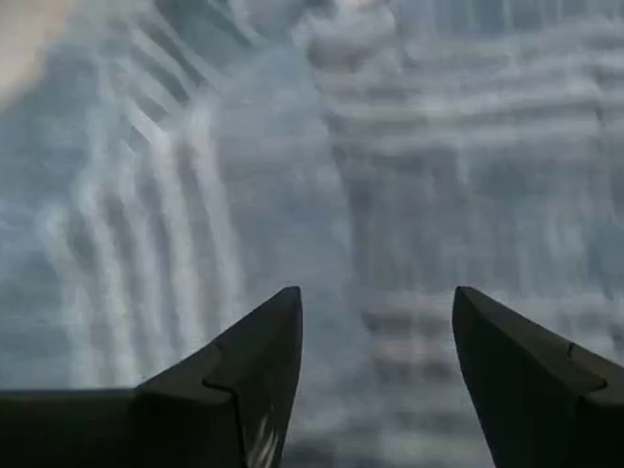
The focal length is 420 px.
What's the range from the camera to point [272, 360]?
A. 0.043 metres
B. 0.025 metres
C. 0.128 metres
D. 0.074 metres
D.

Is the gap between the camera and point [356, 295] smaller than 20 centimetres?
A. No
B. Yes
B.

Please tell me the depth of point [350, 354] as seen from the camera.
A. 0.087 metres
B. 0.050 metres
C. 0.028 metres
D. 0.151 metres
D.

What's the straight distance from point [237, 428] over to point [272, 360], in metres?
0.016 metres

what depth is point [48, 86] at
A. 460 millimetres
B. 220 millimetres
B.

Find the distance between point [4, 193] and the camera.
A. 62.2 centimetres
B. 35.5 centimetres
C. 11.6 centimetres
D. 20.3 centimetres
D.

